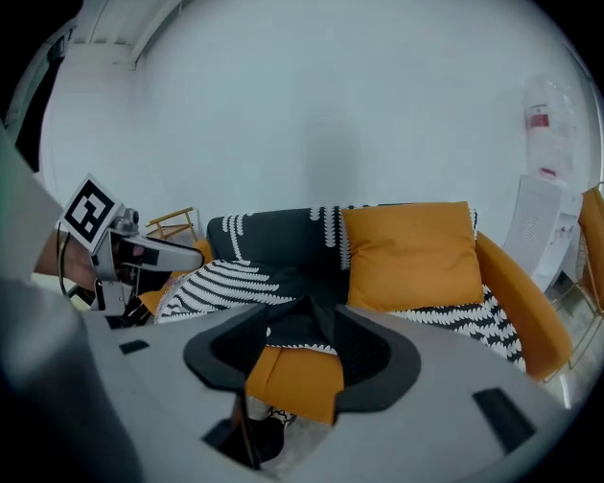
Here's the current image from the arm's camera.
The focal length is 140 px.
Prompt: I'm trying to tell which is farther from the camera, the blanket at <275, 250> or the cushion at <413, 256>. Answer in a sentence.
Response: That's the blanket.

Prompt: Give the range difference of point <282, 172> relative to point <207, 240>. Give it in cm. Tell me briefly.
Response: Looks like -26.8 centimetres.

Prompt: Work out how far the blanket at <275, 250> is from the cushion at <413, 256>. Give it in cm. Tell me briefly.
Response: 61.3 centimetres

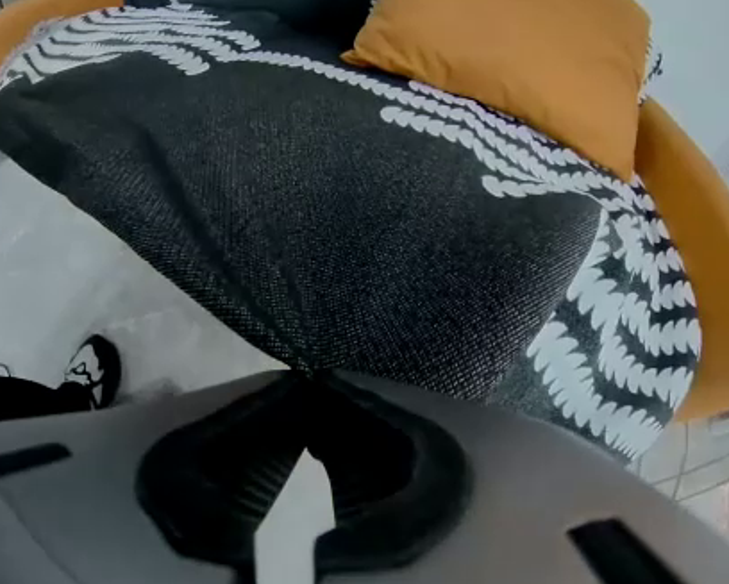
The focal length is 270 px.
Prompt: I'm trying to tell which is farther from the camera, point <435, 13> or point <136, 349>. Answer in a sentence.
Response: That's point <136, 349>.

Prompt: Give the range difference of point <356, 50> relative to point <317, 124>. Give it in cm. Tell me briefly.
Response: Looks like 6.1 centimetres.

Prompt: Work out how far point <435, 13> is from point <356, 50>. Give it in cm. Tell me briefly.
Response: 12.7 centimetres

